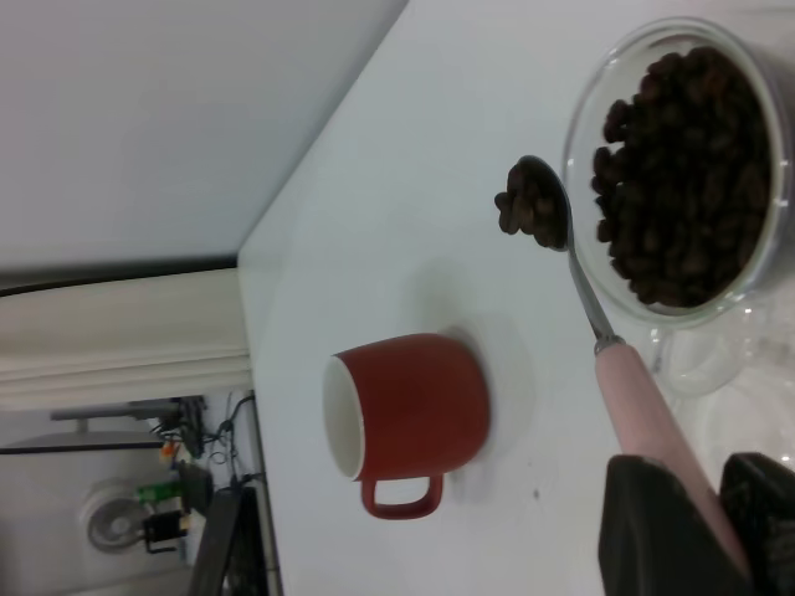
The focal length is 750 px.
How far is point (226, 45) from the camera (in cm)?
56.7
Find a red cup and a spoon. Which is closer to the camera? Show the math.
Red cup: at (404, 397), depth ~ 44.4 cm
Spoon: at (644, 425), depth ~ 13.1 cm
Compare the depths: 13.1 < 44.4
Answer: spoon
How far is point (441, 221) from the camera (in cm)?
50.7
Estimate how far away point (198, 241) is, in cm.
99.2
